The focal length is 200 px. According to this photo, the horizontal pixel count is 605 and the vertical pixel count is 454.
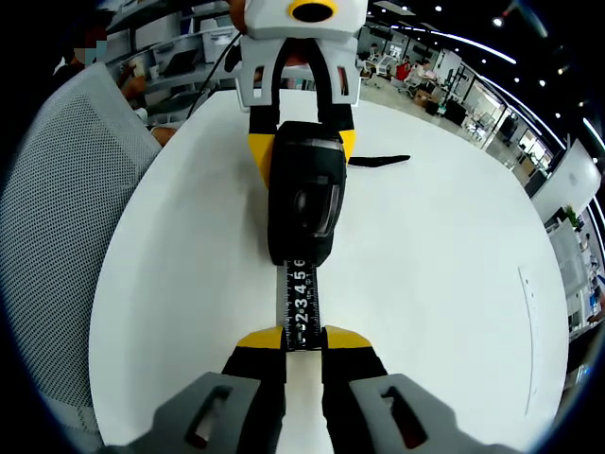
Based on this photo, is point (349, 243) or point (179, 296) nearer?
point (179, 296)

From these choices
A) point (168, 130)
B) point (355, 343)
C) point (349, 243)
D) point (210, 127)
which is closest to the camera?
point (355, 343)

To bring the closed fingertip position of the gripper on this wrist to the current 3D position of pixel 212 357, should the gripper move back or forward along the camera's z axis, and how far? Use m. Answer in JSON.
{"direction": "back", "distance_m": 0.020}

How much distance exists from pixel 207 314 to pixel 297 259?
0.077 metres

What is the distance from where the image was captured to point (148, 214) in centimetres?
15.7

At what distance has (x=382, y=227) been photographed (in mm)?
185

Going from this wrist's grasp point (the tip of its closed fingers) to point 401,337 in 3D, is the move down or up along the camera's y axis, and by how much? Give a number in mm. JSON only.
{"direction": "down", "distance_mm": 20}

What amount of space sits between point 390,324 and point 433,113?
4.299m

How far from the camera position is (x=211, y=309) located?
0.407 ft

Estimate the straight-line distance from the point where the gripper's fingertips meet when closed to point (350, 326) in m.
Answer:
0.030

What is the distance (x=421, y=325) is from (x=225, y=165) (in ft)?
0.830

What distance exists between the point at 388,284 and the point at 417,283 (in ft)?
0.106

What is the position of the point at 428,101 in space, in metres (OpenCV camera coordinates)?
(2.411, -2.575, 2.717)

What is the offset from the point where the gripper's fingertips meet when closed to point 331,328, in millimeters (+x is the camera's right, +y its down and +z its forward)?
(10, -9, -24)

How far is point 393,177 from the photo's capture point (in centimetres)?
23.3

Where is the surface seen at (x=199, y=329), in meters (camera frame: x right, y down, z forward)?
(-0.073, 0.067, 0.115)

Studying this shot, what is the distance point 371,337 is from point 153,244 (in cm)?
19.6

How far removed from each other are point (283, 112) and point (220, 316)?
1.040 ft

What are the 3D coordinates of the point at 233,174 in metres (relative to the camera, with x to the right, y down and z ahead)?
(-0.076, -0.063, 0.198)

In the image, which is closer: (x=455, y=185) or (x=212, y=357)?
(x=212, y=357)

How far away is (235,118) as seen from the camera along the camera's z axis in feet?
0.884

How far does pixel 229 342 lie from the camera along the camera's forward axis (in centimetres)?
11.4

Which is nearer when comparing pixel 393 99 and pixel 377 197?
pixel 377 197

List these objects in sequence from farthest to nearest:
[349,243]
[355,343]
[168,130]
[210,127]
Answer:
1. [168,130]
2. [210,127]
3. [349,243]
4. [355,343]

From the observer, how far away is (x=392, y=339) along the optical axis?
12.8 centimetres

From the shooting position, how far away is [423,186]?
236 mm

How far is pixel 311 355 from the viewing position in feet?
0.386
